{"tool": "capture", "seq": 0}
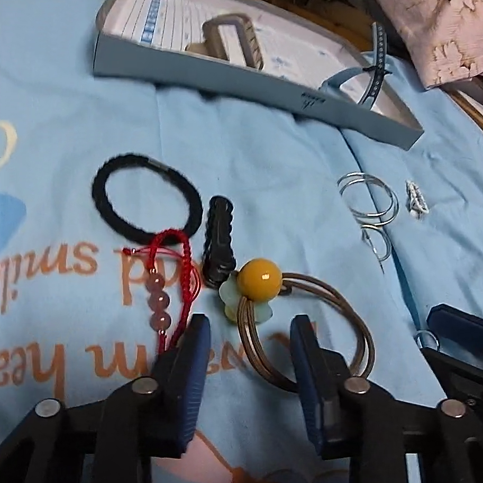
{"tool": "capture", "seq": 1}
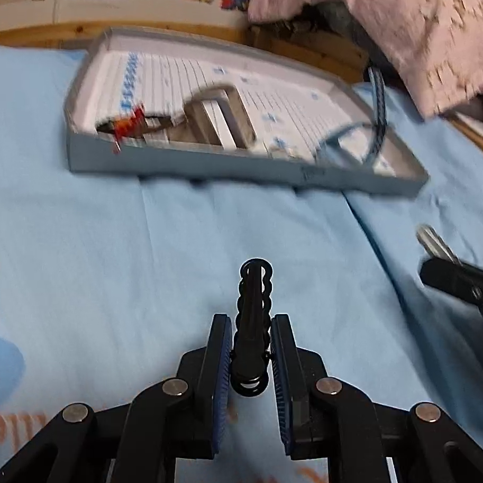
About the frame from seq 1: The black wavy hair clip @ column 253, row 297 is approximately 1.2 cm in width.
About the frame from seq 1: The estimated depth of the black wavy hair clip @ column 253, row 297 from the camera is 12.3 cm.
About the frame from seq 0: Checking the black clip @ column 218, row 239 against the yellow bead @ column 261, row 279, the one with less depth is the yellow bead.
